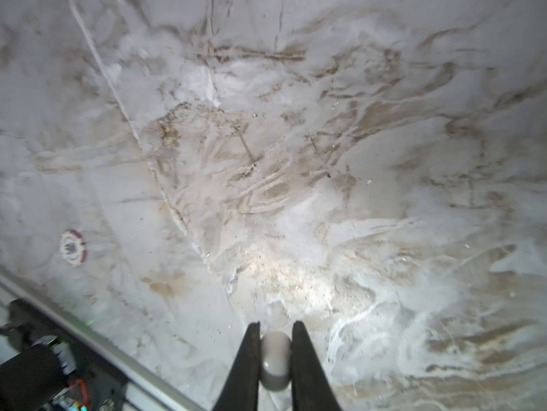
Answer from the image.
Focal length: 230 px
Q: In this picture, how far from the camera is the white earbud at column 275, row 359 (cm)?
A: The depth is 7.6 centimetres.
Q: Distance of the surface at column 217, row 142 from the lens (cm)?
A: 20.3 centimetres from the camera.
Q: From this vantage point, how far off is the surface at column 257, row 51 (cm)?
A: The camera is 18.3 centimetres from the surface at column 257, row 51.
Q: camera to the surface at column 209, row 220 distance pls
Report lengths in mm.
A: Maybe 216 millimetres.
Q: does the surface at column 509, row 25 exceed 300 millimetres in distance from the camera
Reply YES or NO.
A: NO
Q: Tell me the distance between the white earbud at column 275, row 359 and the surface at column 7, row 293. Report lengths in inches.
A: Just about 18.1 inches.
